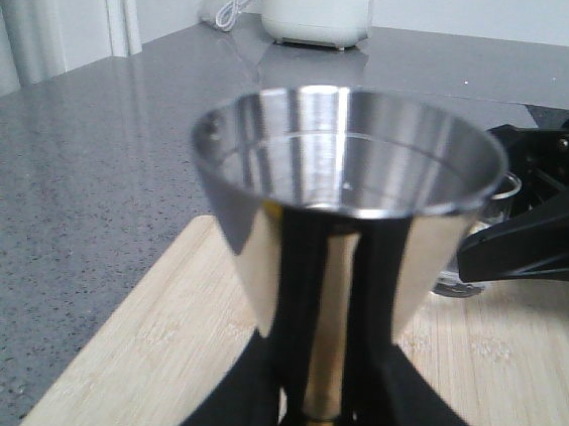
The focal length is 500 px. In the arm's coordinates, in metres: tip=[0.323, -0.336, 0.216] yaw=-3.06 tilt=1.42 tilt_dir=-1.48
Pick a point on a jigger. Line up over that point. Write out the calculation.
Jigger: at (346, 192)
Going straight down, the gripper lands at: (321, 359)
Offset right in the image ≈ 0.003 m
Offset up in the image ≈ -0.002 m
Image right, in the arm's axes = (cos(yaw), sin(yaw)) = (cos(-3.06), sin(-3.06)) = (-0.997, -0.082)
Image up, in the arm's axes = (-sin(yaw), cos(yaw)) = (0.082, -0.997)
Move = offset right · image right + offset up · image up = 0.003 · (-0.997, -0.082) + (-0.002) · (0.082, -0.997) = (-0.003, 0.002) m
Target = tip + move = (0.323, -0.336) + (-0.003, 0.002) = (0.320, -0.334) m
Length of the move = √((-0.003)² + 0.002²) = 0.004 m
Lined up to begin with (within 0.02 m)? 0.004 < 0.02, so yes
